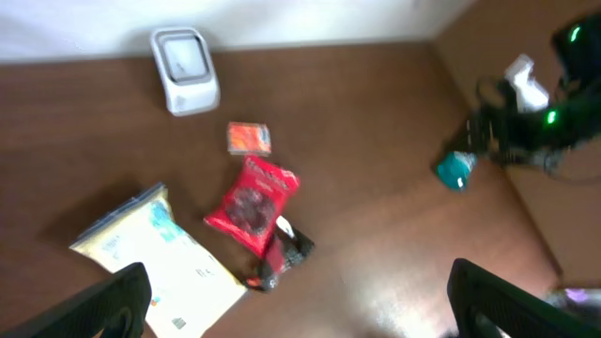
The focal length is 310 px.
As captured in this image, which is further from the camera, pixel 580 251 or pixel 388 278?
pixel 580 251

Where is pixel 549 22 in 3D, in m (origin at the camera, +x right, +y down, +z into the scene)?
(0.609, -0.362, 0.740)

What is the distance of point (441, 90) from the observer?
0.923m

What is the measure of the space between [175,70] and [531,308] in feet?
1.822

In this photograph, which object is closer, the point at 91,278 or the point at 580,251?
the point at 91,278

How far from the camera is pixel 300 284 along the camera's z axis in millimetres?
540

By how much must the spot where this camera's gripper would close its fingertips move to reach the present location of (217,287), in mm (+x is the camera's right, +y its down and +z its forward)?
(-126, 144, 362)

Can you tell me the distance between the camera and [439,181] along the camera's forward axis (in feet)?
2.536

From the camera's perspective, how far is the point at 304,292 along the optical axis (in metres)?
0.538

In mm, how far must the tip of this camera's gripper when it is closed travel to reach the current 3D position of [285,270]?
466

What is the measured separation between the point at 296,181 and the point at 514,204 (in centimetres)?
68.0

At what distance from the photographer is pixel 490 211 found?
2.664 ft

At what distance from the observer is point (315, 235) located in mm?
585

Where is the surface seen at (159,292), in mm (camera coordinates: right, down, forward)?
(-200, 173, 426)

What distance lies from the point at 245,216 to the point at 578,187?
0.847 m

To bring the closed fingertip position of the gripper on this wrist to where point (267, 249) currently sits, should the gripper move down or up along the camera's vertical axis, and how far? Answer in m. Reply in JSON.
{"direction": "down", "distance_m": 0.104}

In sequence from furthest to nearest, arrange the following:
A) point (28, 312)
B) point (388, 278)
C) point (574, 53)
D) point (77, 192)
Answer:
1. point (388, 278)
2. point (77, 192)
3. point (28, 312)
4. point (574, 53)

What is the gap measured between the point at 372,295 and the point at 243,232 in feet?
0.933

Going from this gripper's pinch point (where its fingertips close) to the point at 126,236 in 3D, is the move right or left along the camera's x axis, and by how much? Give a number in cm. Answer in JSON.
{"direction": "left", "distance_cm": 23.8}

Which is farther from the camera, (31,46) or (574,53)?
(31,46)

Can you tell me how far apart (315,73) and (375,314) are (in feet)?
1.779

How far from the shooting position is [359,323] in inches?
21.95

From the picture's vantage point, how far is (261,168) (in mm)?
554

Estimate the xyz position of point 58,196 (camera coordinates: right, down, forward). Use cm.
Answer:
(-35.8, 4.0, 44.5)

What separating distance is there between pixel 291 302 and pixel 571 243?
800mm

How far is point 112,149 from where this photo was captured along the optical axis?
1.631 ft

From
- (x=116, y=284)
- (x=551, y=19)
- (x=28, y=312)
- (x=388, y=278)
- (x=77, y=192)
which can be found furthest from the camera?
(x=551, y=19)
